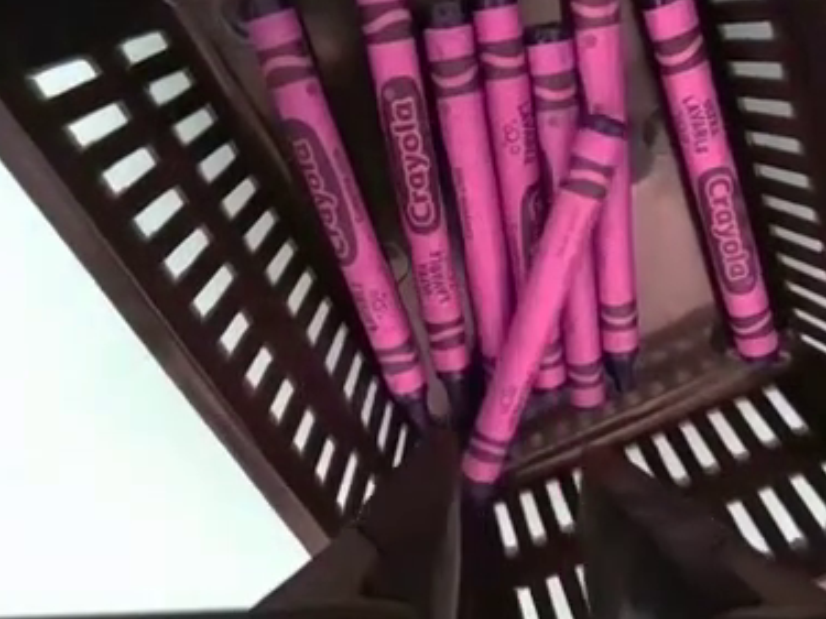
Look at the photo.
range to the purple-pink wax crayons near (501, 166)	13.0 centimetres
the purple-pink wax crayons near (501, 166) offset above or below gripper aim (wrist camera)	4.2 centimetres up
fingertip-to-purple-pink wax crayons near (501, 166) lateral offset	0.2 centimetres to the left
